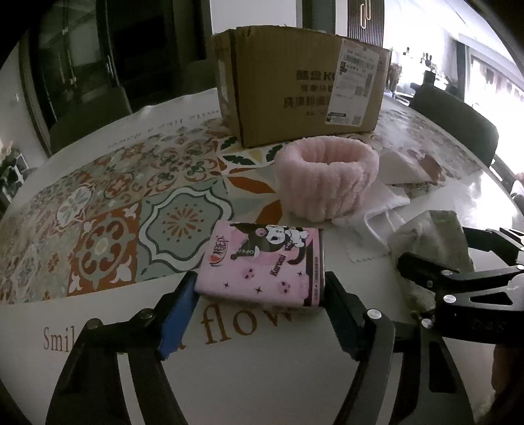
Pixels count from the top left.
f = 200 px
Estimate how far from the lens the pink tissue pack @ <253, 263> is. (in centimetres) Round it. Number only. 11
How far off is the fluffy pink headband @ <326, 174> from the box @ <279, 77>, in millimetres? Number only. 139
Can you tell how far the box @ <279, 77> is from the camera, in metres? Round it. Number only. 0.18
